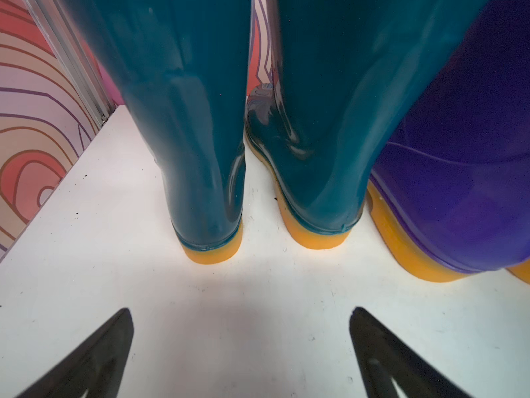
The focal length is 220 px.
The glossy purple rubber boot @ [465, 169] lies roughly 0.142 m from the fingertips.
